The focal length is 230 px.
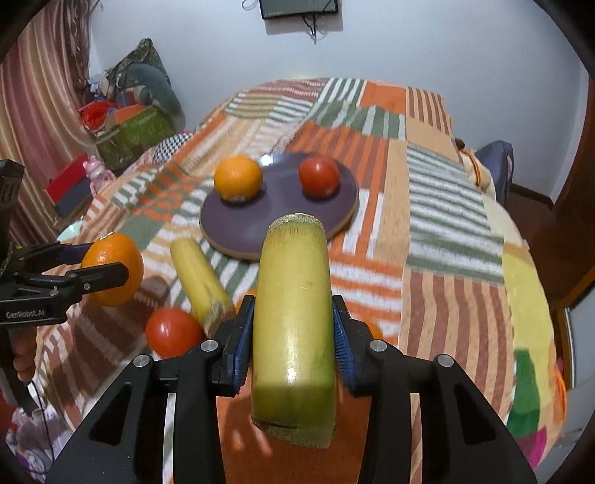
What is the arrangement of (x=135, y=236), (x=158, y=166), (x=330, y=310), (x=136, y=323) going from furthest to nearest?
1. (x=158, y=166)
2. (x=135, y=236)
3. (x=136, y=323)
4. (x=330, y=310)

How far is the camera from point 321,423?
6.9 cm

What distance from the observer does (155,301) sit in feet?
0.671

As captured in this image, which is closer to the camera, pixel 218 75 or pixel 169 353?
pixel 169 353

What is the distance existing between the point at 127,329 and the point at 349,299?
0.718ft

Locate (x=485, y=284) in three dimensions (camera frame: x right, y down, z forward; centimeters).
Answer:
(20.1, 3.9, 17.2)

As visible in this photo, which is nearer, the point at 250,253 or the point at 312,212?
the point at 250,253

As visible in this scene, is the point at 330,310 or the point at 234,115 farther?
the point at 234,115

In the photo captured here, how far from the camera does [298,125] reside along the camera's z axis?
1.322 ft

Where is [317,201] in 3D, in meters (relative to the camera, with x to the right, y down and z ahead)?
(0.031, -0.054, 0.269)

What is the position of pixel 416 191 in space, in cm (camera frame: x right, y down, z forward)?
(16.5, -7.2, 26.4)

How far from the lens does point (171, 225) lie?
0.286 metres

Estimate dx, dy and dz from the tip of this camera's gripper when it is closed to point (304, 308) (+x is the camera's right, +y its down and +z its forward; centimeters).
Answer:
(0.5, -1.0, -3.4)

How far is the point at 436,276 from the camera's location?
19.1cm

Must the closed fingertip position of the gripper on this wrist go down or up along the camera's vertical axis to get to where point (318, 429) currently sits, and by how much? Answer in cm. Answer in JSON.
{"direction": "down", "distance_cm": 3.5}

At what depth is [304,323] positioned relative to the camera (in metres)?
0.091

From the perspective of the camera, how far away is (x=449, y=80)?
2.570 feet

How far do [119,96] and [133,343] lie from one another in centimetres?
163.9

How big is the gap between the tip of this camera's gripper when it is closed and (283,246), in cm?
3.9

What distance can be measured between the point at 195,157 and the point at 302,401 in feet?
1.384

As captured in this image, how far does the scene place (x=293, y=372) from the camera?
79 mm

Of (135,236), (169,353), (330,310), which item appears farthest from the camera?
(135,236)

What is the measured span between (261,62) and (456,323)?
1447 mm

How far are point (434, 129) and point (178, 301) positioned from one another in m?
0.571

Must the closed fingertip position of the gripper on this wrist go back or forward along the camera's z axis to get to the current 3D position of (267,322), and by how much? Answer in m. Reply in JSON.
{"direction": "back", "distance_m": 0.035}

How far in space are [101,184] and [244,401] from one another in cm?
103.3

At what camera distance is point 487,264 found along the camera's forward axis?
181 mm
